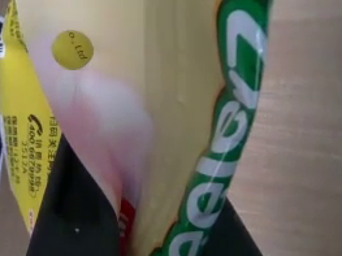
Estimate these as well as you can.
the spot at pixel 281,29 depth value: 40.9cm.
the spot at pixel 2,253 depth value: 29.0cm.
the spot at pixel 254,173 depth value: 39.8cm.
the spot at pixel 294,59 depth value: 40.2cm.
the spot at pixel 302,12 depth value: 40.8cm.
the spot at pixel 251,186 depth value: 39.7cm.
